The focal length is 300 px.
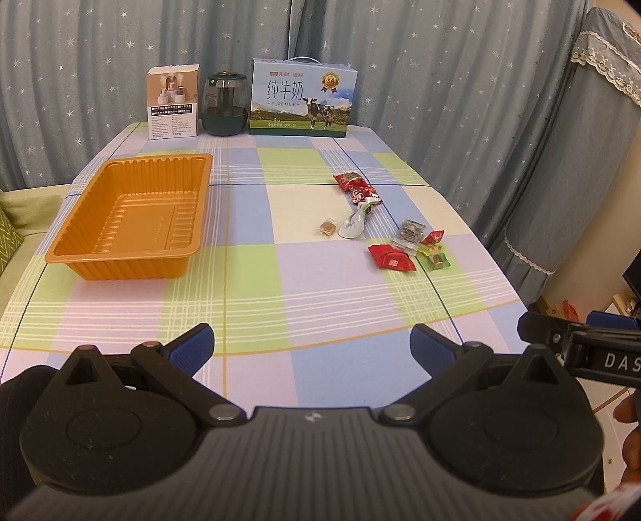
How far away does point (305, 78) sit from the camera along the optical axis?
671mm

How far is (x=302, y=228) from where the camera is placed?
47.3 cm

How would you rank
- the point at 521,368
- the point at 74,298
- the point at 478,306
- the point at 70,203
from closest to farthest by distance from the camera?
the point at 521,368, the point at 74,298, the point at 478,306, the point at 70,203

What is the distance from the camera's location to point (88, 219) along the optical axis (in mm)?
358

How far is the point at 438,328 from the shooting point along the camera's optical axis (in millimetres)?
358

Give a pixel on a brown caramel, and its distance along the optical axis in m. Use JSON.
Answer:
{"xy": [326, 229], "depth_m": 0.466}

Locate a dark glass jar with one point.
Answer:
(224, 104)

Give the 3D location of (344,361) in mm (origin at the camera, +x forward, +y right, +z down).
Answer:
(311, 34, 117)

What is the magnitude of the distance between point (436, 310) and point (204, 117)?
0.69m

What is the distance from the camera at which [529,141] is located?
1090 millimetres

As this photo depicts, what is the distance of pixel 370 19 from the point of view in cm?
73.3

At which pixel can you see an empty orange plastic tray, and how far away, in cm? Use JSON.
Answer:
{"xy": [99, 255], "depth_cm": 28.1}

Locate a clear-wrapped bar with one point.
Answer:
[409,233]

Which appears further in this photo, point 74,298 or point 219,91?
point 219,91

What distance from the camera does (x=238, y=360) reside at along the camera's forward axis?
29.3cm

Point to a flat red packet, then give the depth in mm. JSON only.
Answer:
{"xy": [392, 257], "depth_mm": 422}

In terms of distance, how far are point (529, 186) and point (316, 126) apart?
1118mm

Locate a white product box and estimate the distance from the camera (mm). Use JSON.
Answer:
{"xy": [173, 102], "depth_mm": 623}

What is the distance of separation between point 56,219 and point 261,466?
592 mm

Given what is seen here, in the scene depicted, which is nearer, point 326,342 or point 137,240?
point 326,342

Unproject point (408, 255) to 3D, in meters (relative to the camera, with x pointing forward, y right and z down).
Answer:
(0.426, 0.141, 0.003)

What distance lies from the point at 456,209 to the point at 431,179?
193mm

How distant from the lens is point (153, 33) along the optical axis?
0.62 meters
